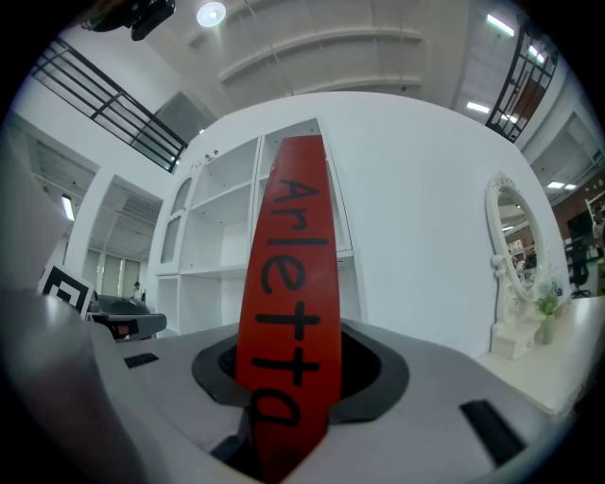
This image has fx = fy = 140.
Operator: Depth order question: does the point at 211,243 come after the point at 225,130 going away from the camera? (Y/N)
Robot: N
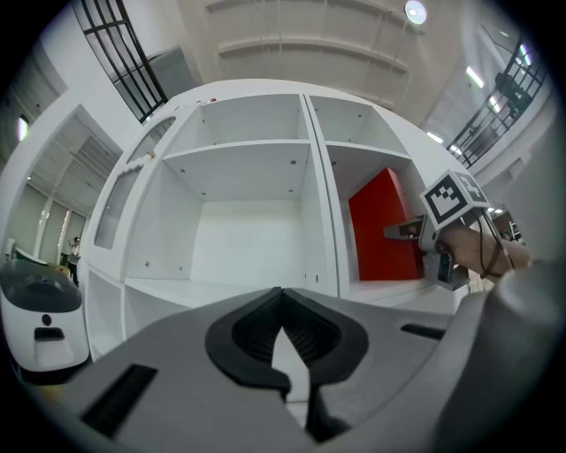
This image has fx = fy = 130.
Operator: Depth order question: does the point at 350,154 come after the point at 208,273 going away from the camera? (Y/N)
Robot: N
